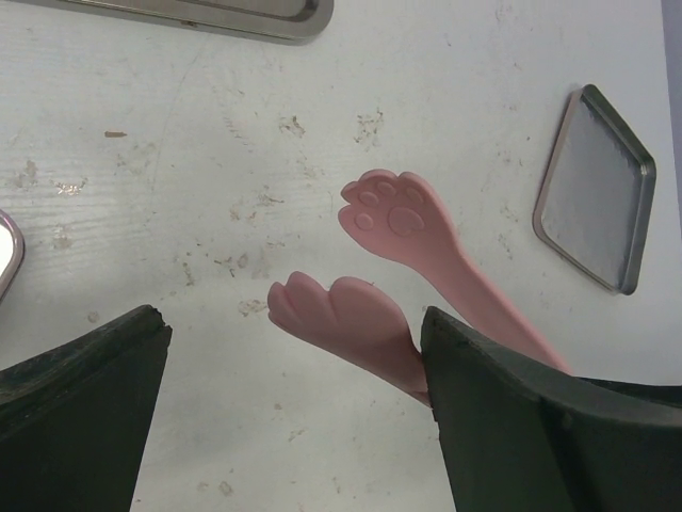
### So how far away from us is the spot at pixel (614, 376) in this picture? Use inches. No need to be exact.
22 in

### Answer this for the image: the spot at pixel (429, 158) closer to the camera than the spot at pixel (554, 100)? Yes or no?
yes

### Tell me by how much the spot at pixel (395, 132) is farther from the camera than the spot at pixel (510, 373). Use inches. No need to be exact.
12 in

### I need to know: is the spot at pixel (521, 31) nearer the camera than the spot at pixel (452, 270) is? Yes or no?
no

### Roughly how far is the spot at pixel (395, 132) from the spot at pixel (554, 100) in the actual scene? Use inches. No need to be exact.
9 in

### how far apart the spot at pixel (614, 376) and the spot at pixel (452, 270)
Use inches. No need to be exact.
20 in

